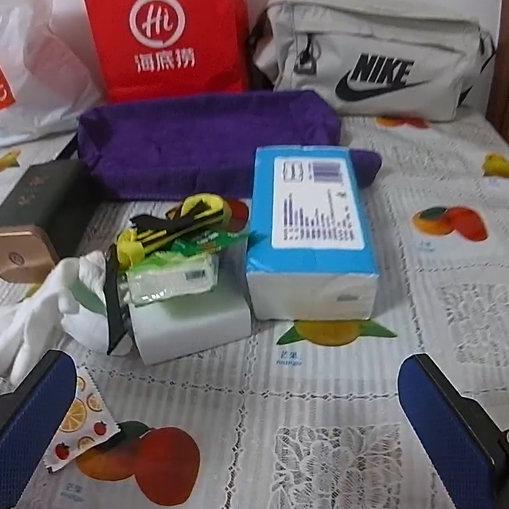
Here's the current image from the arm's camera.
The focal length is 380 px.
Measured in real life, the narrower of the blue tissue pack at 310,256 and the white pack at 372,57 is the blue tissue pack.
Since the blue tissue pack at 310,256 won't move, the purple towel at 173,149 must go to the right in the image to meet it.
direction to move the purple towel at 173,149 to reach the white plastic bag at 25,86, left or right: left
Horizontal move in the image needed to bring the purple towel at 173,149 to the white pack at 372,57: right.
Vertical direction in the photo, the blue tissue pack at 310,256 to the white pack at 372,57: up.
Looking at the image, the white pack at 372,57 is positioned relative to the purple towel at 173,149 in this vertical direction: up.
